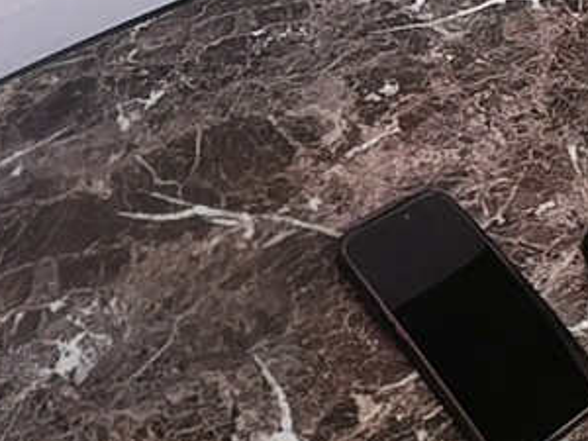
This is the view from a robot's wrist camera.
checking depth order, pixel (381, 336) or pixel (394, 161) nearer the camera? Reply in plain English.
Checking pixel (381, 336) against pixel (394, 161), the one with less depth is pixel (381, 336).
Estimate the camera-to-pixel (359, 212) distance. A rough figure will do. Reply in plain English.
Looking through the camera, pixel (359, 212) is about 15 in away.
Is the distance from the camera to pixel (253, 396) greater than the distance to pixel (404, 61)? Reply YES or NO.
NO.
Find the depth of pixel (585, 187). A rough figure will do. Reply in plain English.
Pixel (585, 187) has a depth from the camera of 15 in.
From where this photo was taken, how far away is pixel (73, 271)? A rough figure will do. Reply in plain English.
The distance between the lens and pixel (73, 271) is 14 in.
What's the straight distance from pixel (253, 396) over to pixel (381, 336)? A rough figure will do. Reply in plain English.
From pixel (253, 396) to pixel (381, 336) it is 3 in.
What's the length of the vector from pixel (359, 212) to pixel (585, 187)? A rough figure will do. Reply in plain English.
Going straight from pixel (359, 212) to pixel (585, 187) covers 6 in.
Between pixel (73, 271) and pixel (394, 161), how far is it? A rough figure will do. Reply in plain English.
The distance separating pixel (394, 161) and pixel (73, 271) is roughly 8 in.
